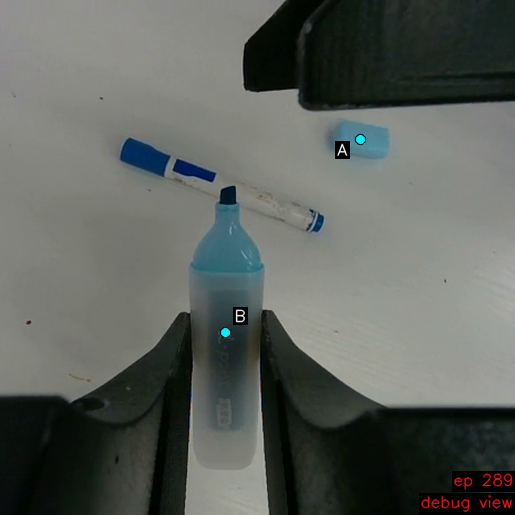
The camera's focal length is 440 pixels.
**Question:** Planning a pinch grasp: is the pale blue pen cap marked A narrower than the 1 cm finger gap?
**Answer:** no

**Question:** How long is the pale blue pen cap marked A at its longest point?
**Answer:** 4.6 cm

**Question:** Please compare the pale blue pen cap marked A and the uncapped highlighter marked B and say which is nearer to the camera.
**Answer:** the uncapped highlighter

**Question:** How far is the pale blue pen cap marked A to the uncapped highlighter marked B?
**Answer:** 23.6 cm

